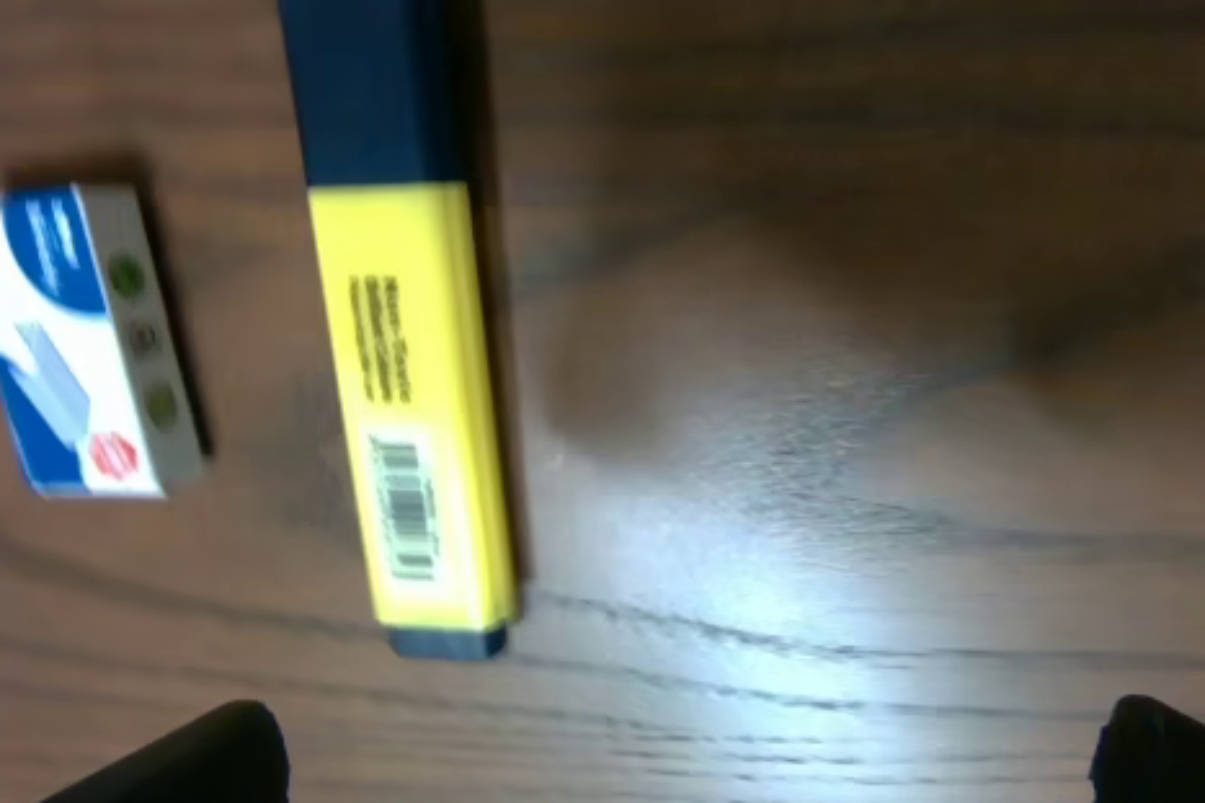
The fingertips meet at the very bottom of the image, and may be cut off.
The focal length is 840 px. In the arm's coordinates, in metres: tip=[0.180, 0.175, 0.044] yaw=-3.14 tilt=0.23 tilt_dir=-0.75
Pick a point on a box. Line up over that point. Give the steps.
Box: at (55, 267)
Where the gripper would land: (738, 567)
Offset right in the image ≈ -0.113 m
Offset up in the image ≈ 0.053 m
Image right, in the arm's axes = (cos(yaw), sin(yaw)) = (cos(-3.14), sin(-3.14)) = (-1.000, -0.002)
Image up, in the arm's axes = (-sin(yaw), cos(yaw)) = (0.002, -1.000)
Move = offset right × image right + offset up × image up = -0.113 × (-1.000, -0.002) + 0.053 × (0.002, -1.000) = (0.113, -0.053) m
New position = tip + move = (0.180, 0.175) + (0.113, -0.053) = (0.293, 0.122) m
Length of the move = √(0.113² + (-0.053)²) = 0.125 m
Lined up to begin with (within 0.02 m)? 0.125 ≥ 0.02, so no
